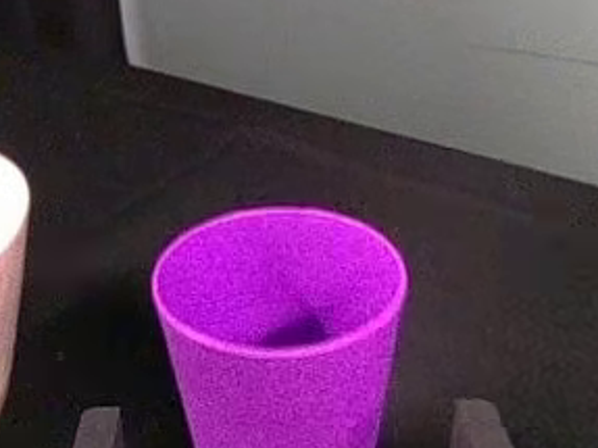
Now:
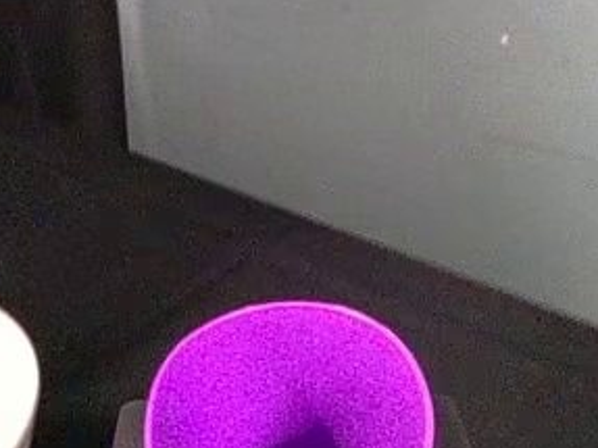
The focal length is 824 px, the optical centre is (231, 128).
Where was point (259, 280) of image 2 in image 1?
[249, 158]
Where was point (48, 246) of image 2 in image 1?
[45, 143]
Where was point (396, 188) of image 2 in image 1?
[389, 106]
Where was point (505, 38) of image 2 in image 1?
out of view
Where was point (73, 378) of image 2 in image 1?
[72, 246]
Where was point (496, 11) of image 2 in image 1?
out of view
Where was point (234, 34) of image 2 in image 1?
out of view
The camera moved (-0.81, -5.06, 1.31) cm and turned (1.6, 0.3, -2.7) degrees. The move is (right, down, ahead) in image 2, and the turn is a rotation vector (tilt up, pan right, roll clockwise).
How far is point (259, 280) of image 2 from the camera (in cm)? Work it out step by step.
Same point in image 1: (249, 158)
Lens distortion: small
Without the rotation = (249, 158) rotated by (-1.6, -0.3, 2.7) degrees = (243, 182)
Parallax in y = 182 - 280 = -98 px
Pixels from centre = 182 - 128 = 54 px
Depth = (focal length * move down - pixels from centre * move ahead) / parallax = (824 * (-5.06) - 54 * 1.31) / (-98) = (-4169.44 - 70.74) / (-98) = -4240.18 / (-98) = 43.3 cm
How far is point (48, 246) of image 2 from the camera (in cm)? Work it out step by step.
Same point in image 1: (45, 143)
Lens distortion: small
Without the rotation = (45, 143) rotated by (-1.6, -0.3, 2.7) degrees = (39, 157)
Parallax in y = 157 - 246 = -89 px
Pixels from centre = 157 - 128 = 29 px
Depth = (focal length * move down - pixels from centre * move ahead) / parallax = (824 * (-5.06) - 29 * 1.31) / (-89) = (-4169.44 - 37.99) / (-89) = -4207.43 / (-89) = 47.3 cm
